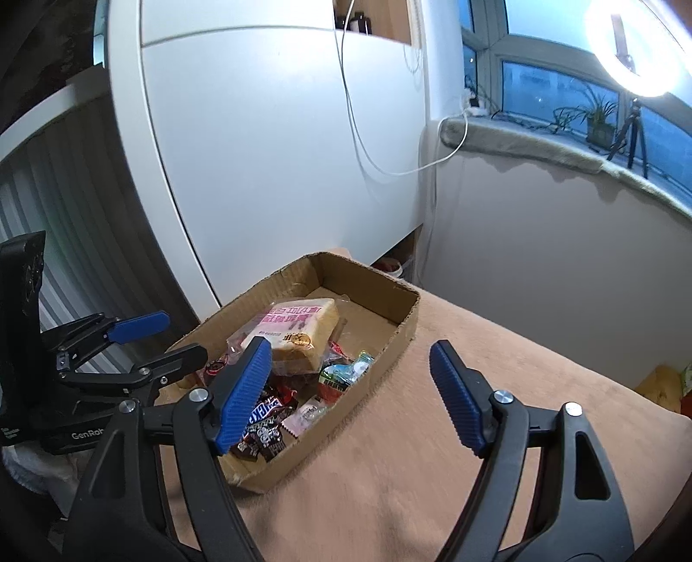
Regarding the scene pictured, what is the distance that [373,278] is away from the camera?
12.34 inches

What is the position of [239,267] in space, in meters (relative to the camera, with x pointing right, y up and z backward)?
(-0.159, 0.011, -0.370)

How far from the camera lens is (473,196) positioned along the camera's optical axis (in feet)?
2.05

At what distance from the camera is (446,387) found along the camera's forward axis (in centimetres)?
9.1

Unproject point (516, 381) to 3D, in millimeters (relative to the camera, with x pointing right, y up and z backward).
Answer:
(185, -117, -234)

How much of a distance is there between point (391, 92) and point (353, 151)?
0.18m

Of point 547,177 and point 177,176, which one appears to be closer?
point 177,176

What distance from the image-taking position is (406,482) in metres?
0.17

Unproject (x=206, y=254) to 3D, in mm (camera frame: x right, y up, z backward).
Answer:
(-189, 27, -320)

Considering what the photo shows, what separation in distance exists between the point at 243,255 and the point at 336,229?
7.71 inches

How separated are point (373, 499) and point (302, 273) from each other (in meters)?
0.28

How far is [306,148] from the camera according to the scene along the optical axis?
1.232 ft

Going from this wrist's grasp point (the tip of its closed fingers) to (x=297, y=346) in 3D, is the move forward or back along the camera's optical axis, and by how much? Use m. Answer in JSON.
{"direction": "forward", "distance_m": 0.087}

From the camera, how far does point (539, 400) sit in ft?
0.68

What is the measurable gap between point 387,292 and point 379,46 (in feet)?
1.57

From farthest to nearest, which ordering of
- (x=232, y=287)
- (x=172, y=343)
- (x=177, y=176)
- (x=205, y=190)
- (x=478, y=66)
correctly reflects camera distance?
(x=478, y=66) > (x=172, y=343) > (x=232, y=287) > (x=205, y=190) > (x=177, y=176)

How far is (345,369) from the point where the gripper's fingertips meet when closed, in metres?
0.13

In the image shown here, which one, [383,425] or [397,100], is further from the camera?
[397,100]

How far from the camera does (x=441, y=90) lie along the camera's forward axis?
578 mm

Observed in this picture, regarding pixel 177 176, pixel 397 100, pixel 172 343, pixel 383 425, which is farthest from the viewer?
pixel 397 100

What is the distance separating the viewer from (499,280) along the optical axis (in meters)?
0.69

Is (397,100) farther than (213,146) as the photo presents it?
Yes

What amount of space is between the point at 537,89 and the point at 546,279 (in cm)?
95.8

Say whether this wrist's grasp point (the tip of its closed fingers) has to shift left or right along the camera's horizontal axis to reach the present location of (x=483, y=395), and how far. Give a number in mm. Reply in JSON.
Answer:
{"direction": "right", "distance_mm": 44}

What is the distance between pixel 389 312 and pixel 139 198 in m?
0.32

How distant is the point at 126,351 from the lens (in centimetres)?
35.9

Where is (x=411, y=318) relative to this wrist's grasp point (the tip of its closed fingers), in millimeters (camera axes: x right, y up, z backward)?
(62, -7, -131)
